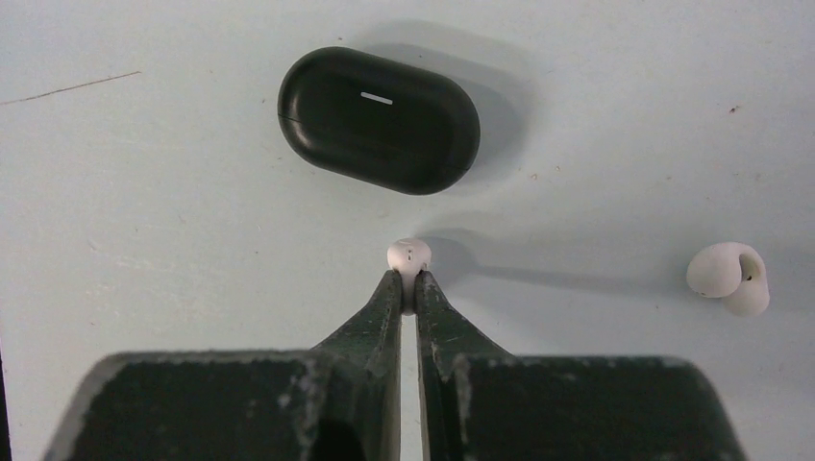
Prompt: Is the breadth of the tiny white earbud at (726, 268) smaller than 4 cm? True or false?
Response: true

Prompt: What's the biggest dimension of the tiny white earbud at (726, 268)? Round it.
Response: Along its longest axis, the tiny white earbud at (726, 268) measures 3 cm.

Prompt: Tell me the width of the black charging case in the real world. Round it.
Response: To grasp the black charging case, the gripper must open about 4 cm.

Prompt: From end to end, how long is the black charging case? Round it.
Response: From one end to the other, the black charging case is roughly 7 cm.

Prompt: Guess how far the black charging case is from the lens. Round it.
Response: From the lens, the black charging case is about 13 cm away.

